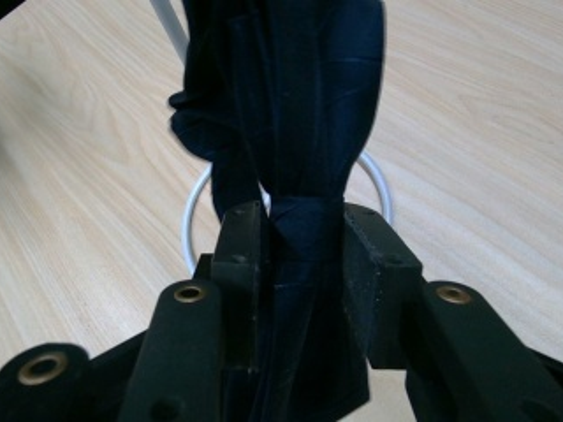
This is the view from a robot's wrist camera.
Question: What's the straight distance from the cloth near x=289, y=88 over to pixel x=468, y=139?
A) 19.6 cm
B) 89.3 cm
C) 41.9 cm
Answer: A

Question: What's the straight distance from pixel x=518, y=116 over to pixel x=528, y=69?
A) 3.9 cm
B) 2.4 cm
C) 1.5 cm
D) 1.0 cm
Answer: A

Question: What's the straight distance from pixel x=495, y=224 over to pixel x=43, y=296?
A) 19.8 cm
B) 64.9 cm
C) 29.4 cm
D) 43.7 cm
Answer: C

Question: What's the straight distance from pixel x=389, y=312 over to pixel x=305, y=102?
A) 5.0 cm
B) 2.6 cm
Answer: A

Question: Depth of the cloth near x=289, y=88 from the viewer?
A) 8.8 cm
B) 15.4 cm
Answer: A

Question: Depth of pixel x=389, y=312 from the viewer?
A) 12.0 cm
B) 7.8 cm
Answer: B

